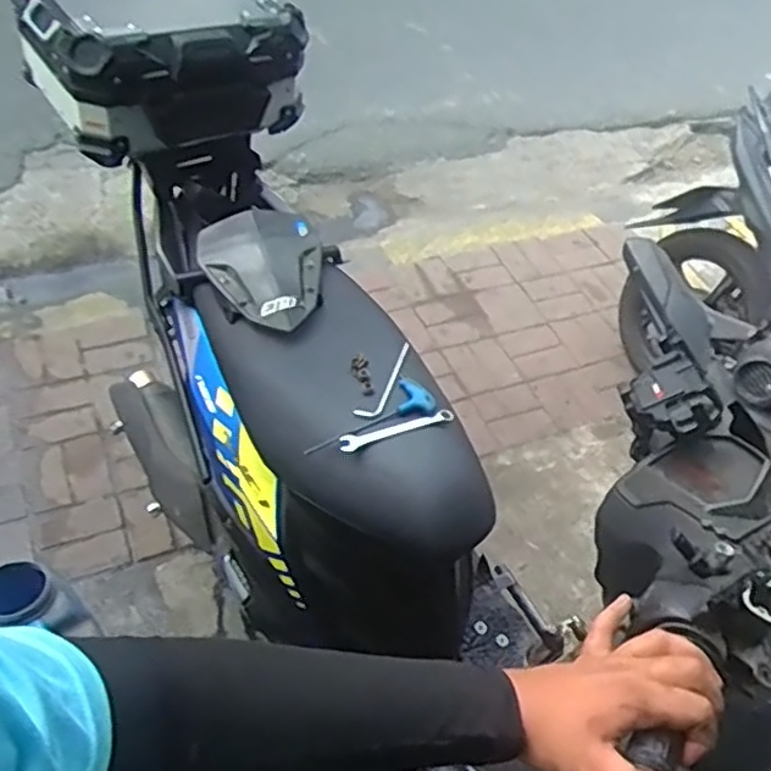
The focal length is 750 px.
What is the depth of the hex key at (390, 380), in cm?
118.2
